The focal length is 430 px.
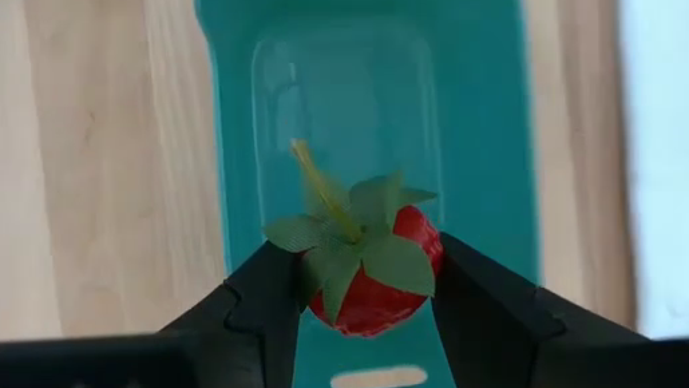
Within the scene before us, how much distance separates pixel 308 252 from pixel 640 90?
0.18 m

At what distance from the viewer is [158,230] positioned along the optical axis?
17.1 cm

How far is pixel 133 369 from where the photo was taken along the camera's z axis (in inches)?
1.38

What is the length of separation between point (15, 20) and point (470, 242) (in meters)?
0.20

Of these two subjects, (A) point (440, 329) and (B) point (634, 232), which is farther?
(B) point (634, 232)

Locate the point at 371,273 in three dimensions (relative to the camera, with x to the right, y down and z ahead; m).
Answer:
(0.005, 0.015, 0.081)

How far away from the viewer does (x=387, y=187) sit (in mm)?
92

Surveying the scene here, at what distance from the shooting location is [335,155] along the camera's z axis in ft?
0.57

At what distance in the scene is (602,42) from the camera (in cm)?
19.0

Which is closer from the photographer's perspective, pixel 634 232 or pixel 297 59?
pixel 297 59

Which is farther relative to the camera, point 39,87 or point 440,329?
point 39,87

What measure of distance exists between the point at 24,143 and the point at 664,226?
268 millimetres

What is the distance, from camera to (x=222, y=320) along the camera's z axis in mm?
63

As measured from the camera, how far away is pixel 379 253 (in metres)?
0.08

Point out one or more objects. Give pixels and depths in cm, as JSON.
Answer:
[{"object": "teal tupperware", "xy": [224, 135], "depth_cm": 16.8}]

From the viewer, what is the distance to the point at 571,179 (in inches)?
7.51

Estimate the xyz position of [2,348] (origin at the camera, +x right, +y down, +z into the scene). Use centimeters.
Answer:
(-2.8, 1.3, 3.4)

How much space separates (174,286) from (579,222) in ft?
0.57
